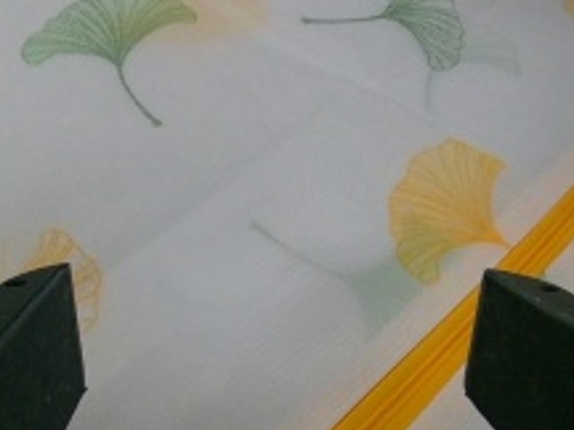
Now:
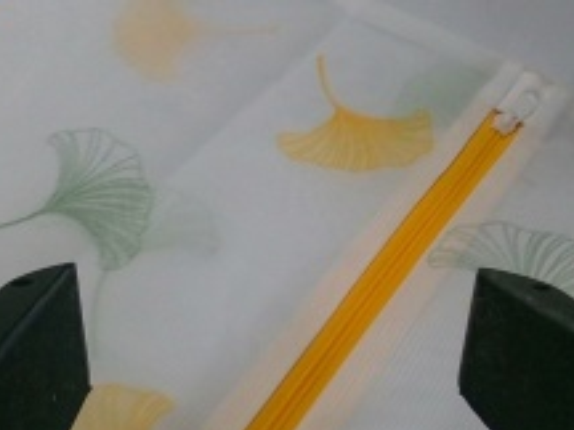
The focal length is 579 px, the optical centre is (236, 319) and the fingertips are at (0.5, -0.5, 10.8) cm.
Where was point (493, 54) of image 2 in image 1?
out of view
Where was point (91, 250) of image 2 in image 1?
[419, 55]
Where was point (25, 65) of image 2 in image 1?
out of view
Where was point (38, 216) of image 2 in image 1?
[378, 19]
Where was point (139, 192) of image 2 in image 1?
[452, 21]
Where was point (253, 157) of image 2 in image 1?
[546, 13]
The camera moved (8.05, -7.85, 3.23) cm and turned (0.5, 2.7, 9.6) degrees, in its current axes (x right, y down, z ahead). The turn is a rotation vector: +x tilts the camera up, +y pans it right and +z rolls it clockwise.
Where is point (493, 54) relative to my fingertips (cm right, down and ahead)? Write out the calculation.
Match in image 1: out of view, so can't triangulate
Depth: about 22.8 cm
Right of the camera: about 10.2 cm
Down from the camera: about -10.6 cm
From the fingertips = (right, down, depth) - fingertips = (10.2, -10.6, 22.8) - (0.5, -0.5, 10.8) = (9.7, -10.1, 12.0) cm
If I closed now, would that point be between the fingertips? no
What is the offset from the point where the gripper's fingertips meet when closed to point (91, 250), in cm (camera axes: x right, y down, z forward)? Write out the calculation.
Match in image 1: (419, 55)
Lens distortion: small
Corrected for the turn = (419, 55) rotated by (-0.5, -2.7, -9.6) degrees = (344, 40)
Shift in x = 344 - 91 = 253 px
Pixels from centre = 344 - 236 = 108 px
Depth = (focal length * move right - pixels from centre * move ahead) / shift = (579 * 8.05 - 108 * 3.23) / 253 = (4660.95 - 348.84) / 253 = 4312.11 / 253 = 17.0 cm
Right of the camera = (x - centre x) * depth / focal length = (91 - 236) * 17.0 / 579 = -4.3 cm
Down from the camera = (y - centre y) * depth / focal length = (250 - 319) * 17.0 / 579 = -2.0 cm
From the fingertips = (right, down, depth) - fingertips = (-4.3, -2.0, 17.0) - (0.5, -0.5, 10.8) = (-4.8, -1.5, 6.2) cm
If I closed now, would that point be between the fingertips? no
